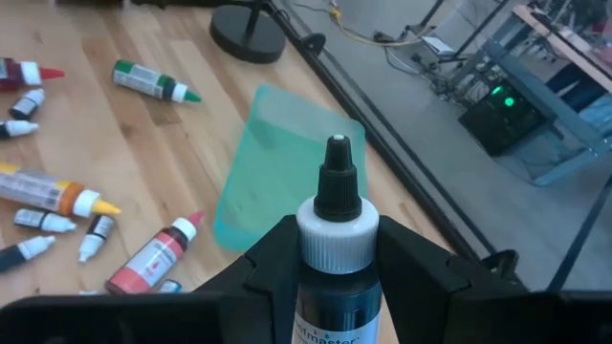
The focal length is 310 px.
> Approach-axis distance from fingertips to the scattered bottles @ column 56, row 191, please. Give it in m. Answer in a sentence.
The forward distance from the fingertips along the gripper's pointing direction to the scattered bottles @ column 56, row 191 is 0.184m.
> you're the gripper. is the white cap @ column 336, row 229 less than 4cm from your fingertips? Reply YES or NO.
YES
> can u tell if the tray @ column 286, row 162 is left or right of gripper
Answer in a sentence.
Measured against the claw, the tray @ column 286, row 162 lies left.
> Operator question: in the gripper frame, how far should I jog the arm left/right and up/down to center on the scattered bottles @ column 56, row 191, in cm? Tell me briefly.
You'd move 26.0cm to the left and 6.8cm down.
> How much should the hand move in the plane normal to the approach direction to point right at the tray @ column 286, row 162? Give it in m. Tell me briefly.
The gripper should go 0.044m to the left and 0.102m down.
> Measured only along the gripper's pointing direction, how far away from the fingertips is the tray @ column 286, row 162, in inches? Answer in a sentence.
The approach depth from the fingertips to the tray @ column 286, row 162 is about 14.8in.
